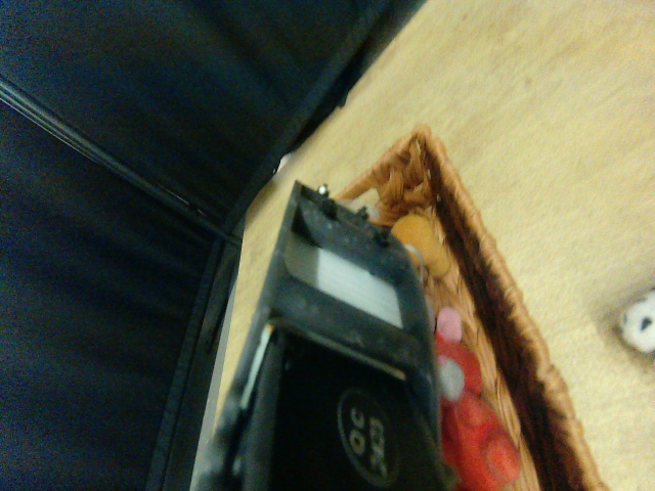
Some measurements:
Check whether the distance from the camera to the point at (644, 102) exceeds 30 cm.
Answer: no
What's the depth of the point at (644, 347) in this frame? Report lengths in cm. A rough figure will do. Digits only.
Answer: 14
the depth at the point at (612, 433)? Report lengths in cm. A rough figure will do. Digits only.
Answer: 14
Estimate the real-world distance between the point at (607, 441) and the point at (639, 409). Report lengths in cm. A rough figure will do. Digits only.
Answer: 2
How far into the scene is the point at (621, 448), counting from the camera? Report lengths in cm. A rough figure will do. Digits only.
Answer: 14
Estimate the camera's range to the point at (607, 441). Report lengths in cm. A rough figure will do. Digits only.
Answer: 14
